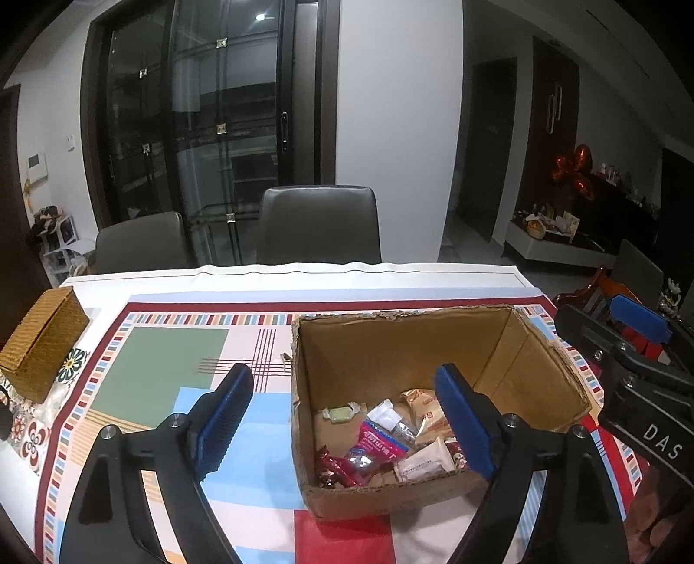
Which one is farther, camera-wise: the point at (263, 498) or the point at (171, 396)?
That's the point at (171, 396).

Which is the closer of the two, the open cardboard box at (381, 347) or the point at (568, 239)?
That's the open cardboard box at (381, 347).

400 mm: is the point at (354, 107) farther than that from the camera?
yes

How far into the scene is the point at (213, 268), counting from the camera, in mm?
It's roughly 574 mm from the lens.

